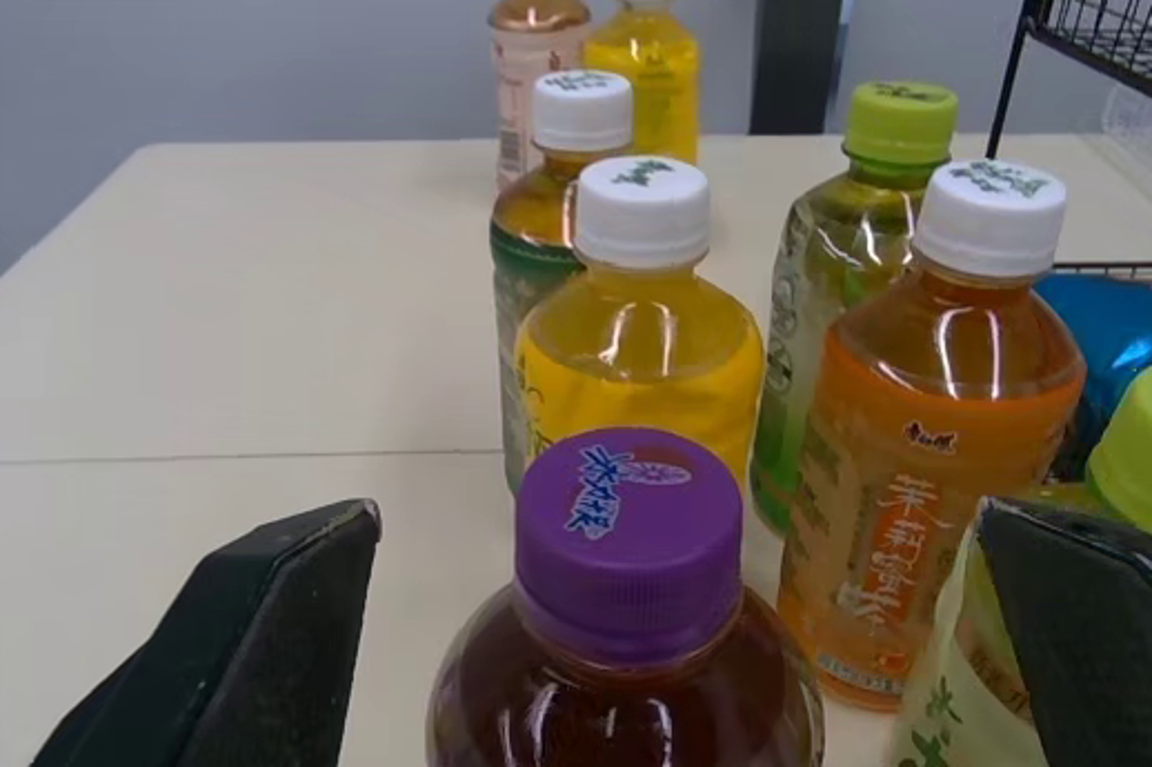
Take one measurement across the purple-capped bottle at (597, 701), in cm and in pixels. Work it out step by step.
Physical span ≈ 6.4 cm
Edges: (432, 701), (821, 701)
Span in the image = 821 − 432 = 389 px
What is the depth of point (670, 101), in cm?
44.1
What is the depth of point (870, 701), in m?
0.26
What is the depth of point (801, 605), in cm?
25.8
